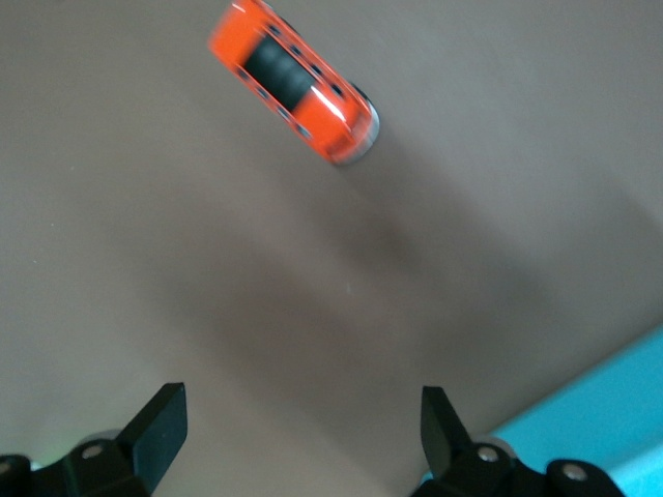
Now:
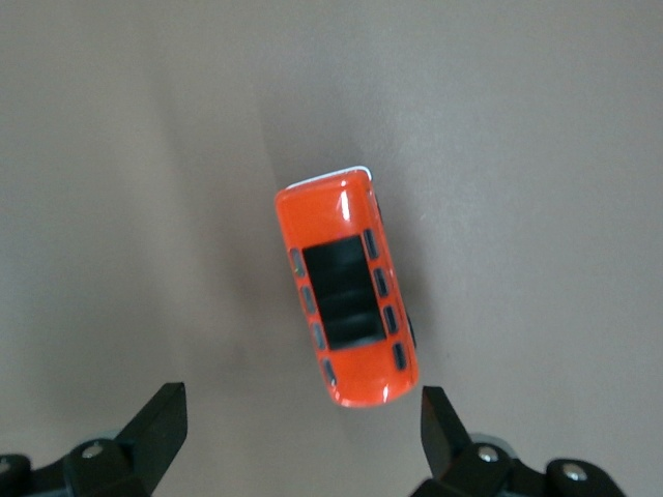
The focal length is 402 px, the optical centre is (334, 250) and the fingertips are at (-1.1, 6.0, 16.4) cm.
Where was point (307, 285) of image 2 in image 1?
[256, 84]
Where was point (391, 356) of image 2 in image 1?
[328, 90]
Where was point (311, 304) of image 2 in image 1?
[266, 95]
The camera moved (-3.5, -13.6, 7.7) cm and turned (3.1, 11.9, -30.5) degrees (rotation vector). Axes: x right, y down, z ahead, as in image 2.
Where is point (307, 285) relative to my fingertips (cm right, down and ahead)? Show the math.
Match in image 1: (256, 84)
Lens distortion: small
Corrected for the turn = (256, 84) rotated by (-3.1, -11.9, 30.5) degrees = (265, 64)
Disparity in y = 64 − 285 = -221 px
Pixels from centre = 64 − 250 = -186 px
Depth = (focal length × move down − pixels from centre × move ahead) ÷ disparity = (402 × (-13.6) − (-186) × 7.7) ÷ (-221) = (-5467.2 − (-1432.2)) ÷ (-221) = -4035 ÷ (-221) = 18.3 cm
Right of the camera = (x − centre x) × depth ÷ focal length = (307 − 334) × 18.3 ÷ 402 = -1.2 cm
Down from the camera = (y − centre y) × depth ÷ focal length = (285 − 250) × 18.3 ÷ 402 = 1.6 cm
From the fingertips = (right, down, depth) − fingertips = (-1.2, 1.6, 18.3) − (-1.1, 6.0, 16.4) = (-0.1, -4.4, 1.9) cm
Between the fingers? no
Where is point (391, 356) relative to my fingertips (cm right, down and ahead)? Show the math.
Match in image 1: (328, 90)
Lens distortion: small
Corrected for the turn = (328, 90) rotated by (-3.1, -11.9, 30.5) degrees = (324, 111)
Disparity in y = 111 − 356 = -245 px
Pixels from centre = 111 − 250 = -139 px
Depth = (focal length × move down − pixels from centre × move ahead) ÷ disparity = (402 × (-13.6) − (-139) × 7.7) ÷ (-245) = (-5467.2 − (-1070.3)) ÷ (-245) = -4396.9 ÷ (-245) = 17.9 cm
Right of the camera = (x − centre x) × depth ÷ focal length = (391 − 334) × 17.9 ÷ 402 = 2.5 cm
Down from the camera = (y − centre y) × depth ÷ focal length = (356 − 250) × 17.9 ÷ 402 = 4.7 cm
From the fingertips = (right, down, depth) − fingertips = (2.5, 4.7, 17.9) − (-1.1, 6.0, 16.4) = (3.6, -1.3, 1.5) cm
Between the fingers? no
